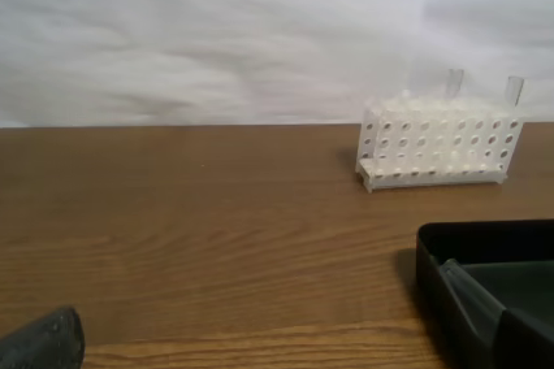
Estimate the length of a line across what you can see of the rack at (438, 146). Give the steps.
True size ≈ 18.6 cm
Edge pixels: (360, 134), (521, 123)
Apparent size = √((521 − 360)² + (134 − 123)²) = 161 px
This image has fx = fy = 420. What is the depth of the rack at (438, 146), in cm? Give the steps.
Depth = focal length × true size / apparent size = 420 × 18.6 / 161 = 48.5 cm
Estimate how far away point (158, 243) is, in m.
0.389
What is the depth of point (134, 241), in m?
0.391
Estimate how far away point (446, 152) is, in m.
0.485
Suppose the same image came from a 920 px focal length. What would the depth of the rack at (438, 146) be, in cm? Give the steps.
Depth = focal length × true size / apparent size = 920 × 18.6 / 161 = 106.3 cm
